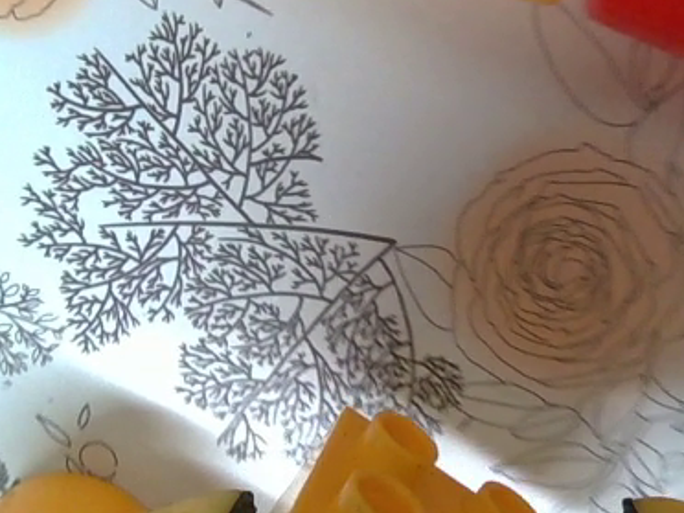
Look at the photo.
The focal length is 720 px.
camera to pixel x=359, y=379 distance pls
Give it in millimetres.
122mm from the camera.
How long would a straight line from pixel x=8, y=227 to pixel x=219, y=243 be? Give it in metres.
About 0.038m.
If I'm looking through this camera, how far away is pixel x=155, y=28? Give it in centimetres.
11.9cm from the camera.
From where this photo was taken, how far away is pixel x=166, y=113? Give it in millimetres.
Close to 121mm.
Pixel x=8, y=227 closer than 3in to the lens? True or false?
false
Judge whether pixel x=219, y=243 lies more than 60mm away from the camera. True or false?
true
